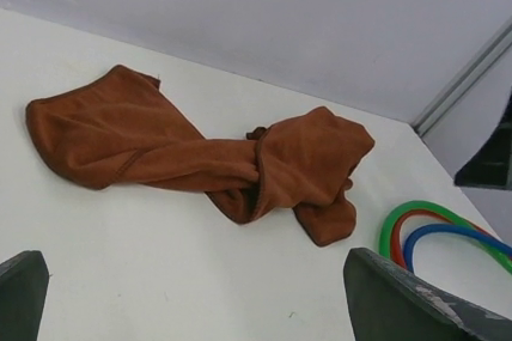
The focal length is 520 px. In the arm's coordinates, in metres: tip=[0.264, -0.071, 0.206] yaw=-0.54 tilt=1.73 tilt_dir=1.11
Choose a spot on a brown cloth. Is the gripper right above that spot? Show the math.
Brown cloth: at (114, 136)
Spot straight below the gripper: below the picture
Gap right in the picture ≈ 0.002 m
Gap up in the picture ≈ 0.294 m
Picture right, in the arm's axes = (cos(yaw), sin(yaw)) = (cos(-0.54), sin(-0.54)) = (0.858, -0.514)
Picture up, in the arm's axes = (-sin(yaw), cos(yaw)) = (0.514, 0.858)
Move = gap right × picture right + gap up × picture up = 0.002 × (0.858, -0.514) + 0.294 × (0.514, 0.858) = (0.153, 0.251) m
Goal = tip + move = (0.264, -0.071) + (0.153, 0.251) = (0.417, 0.180) m
Length of the move = √(0.153² + 0.251²) = 0.294 m
Lined up (within 0.02 m)? 0.294 ≥ 0.02, so no
